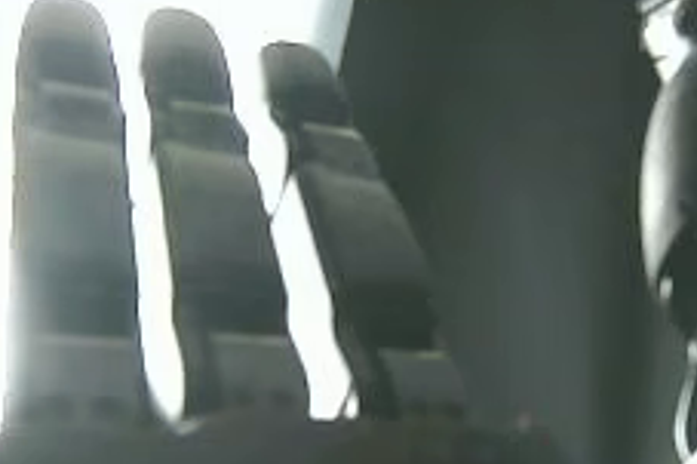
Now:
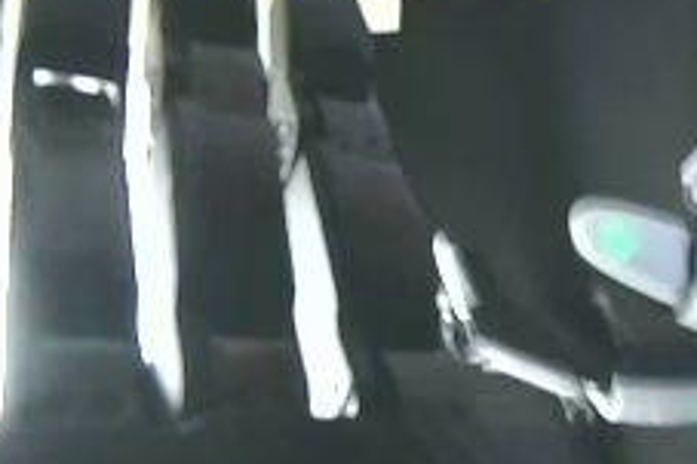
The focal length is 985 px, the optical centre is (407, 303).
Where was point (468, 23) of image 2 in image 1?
out of view
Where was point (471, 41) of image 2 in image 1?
out of view
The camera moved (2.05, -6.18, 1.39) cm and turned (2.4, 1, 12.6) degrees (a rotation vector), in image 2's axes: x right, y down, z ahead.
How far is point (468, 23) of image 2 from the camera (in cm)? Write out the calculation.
In image 1: out of view, so can't triangulate
Depth by eye ≈ 82.0 cm
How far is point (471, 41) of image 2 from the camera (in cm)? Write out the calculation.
In image 1: out of view, so can't triangulate
Depth by eye ≈ 81.9 cm
